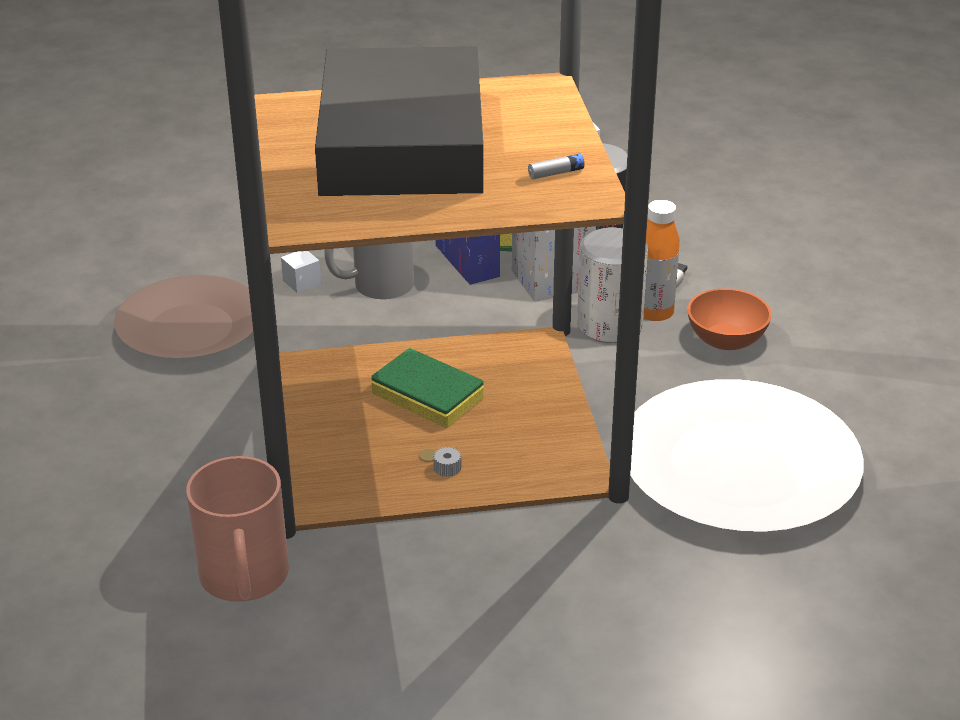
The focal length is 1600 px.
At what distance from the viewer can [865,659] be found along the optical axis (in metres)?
1.392

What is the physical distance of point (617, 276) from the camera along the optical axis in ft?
5.655

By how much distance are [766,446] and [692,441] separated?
7.5cm

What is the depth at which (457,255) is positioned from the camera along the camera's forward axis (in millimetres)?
1887

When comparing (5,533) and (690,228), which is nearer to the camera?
(5,533)

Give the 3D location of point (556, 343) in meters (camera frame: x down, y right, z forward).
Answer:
(-0.018, 0.085, 1.768)

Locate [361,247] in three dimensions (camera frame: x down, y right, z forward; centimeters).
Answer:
(-12.8, -13.5, 182.2)

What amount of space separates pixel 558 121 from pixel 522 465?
34.2 centimetres

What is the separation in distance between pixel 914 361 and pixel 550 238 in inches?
16.65

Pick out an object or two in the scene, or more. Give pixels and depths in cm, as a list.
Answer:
- sponge (427, 387): 166.2 cm
- gear (447, 462): 157.6 cm

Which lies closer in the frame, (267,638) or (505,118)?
(267,638)

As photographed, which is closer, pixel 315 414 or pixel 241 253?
pixel 315 414

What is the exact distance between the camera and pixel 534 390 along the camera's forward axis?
1.698 metres

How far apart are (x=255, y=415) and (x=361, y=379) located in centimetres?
12.1

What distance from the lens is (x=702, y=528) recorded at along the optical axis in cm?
153.1

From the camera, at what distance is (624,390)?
1480mm

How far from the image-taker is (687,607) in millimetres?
1444

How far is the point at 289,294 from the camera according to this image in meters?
1.862
